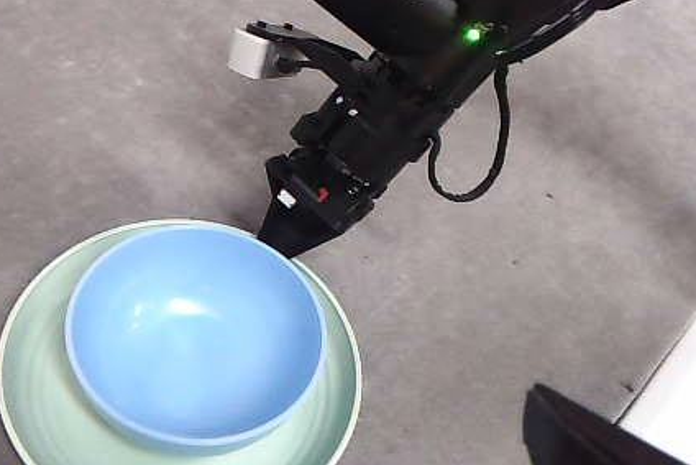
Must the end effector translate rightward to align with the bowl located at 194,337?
no
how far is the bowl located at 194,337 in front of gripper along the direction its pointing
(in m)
Still 0.288 metres.
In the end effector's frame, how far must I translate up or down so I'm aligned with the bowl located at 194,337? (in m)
The gripper should go 0.144 metres down.
